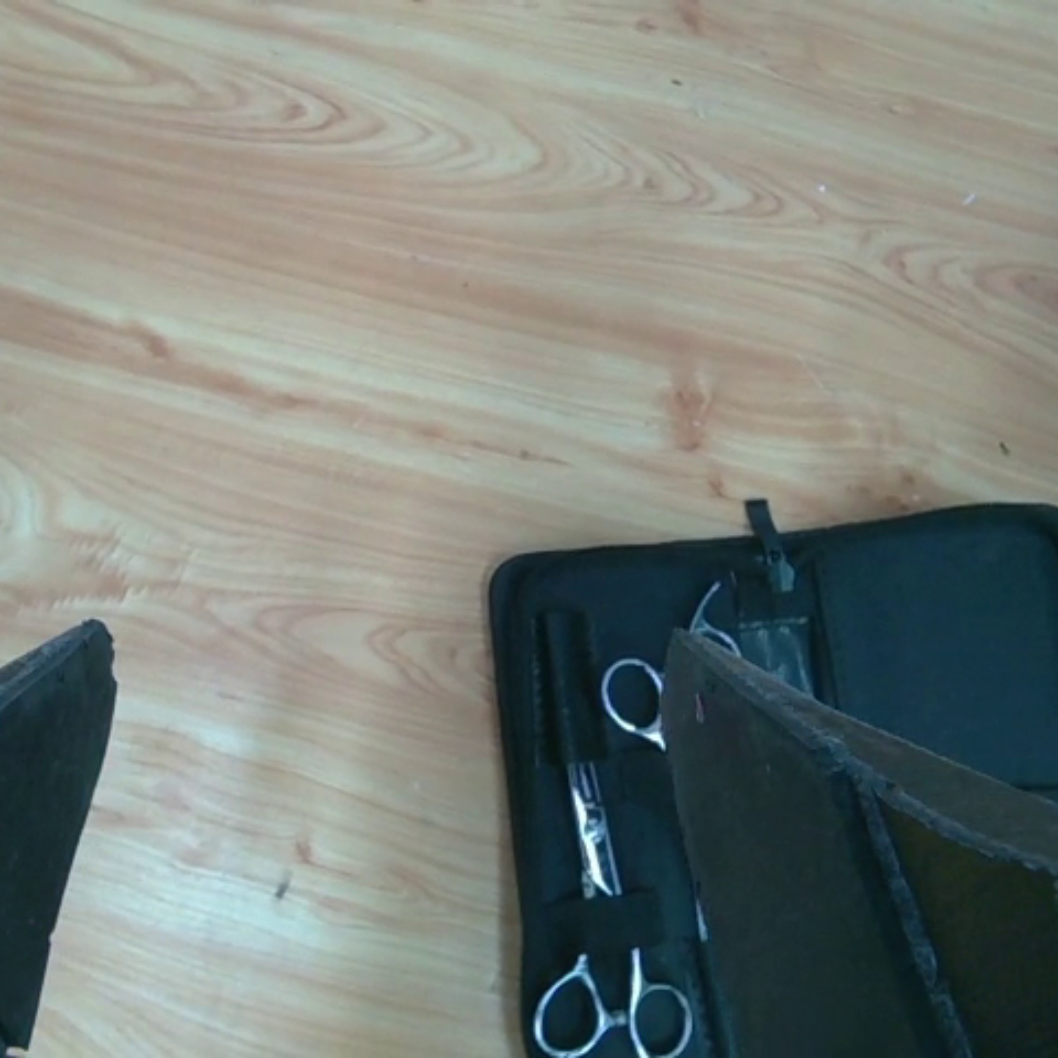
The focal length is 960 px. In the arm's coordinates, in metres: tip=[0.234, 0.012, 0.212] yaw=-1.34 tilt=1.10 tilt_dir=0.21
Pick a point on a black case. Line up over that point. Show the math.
Black case: at (924, 611)
Spot straight below the gripper: (366, 703)
Gap right in the image ≈ 0.201 m
Gap up in the image ≈ 0.033 m
Image right, in the arm's axes = (cos(yaw), sin(yaw)) = (cos(-1.34), sin(-1.34)) = (0.229, -0.973)
Image up, in the arm's axes = (-sin(yaw), cos(yaw)) = (0.973, 0.229)
Move = gap right × image right + gap up × image up = 0.201 × (0.229, -0.973) + 0.033 × (0.973, 0.229) = (0.078, -0.188) m
Goal = tip + move = (0.234, 0.012) + (0.078, -0.188) = (0.312, -0.176) m
Distance to move = √(0.078² + (-0.188)²) = 0.204 m
Lined up before moving (within 0.02 m)? 0.204 ≥ 0.02, so no
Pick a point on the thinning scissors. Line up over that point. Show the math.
Thinning scissors: at (600, 880)
Spot straight below the gripper: (366, 703)
Gap right in the image ≈ 0.082 m
Gap up in the image ≈ -0.060 m
Image right, in the arm's axes = (cos(yaw), sin(yaw)) = (cos(-1.34), sin(-1.34)) = (0.229, -0.973)
Image up, in the arm's axes = (-sin(yaw), cos(yaw)) = (0.973, 0.229)
Move = gap right × image right + gap up × image up = 0.082 × (0.229, -0.973) + (-0.060) × (0.973, 0.229) = (-0.040, -0.094) m
Goal = tip + move = (0.234, 0.012) + (-0.040, -0.094) = (0.194, -0.082) m
Distance to move = √((-0.040)² + (-0.094)²) = 0.102 m
Lined up before moving (within 0.02 m)? 0.102 ≥ 0.02, so no
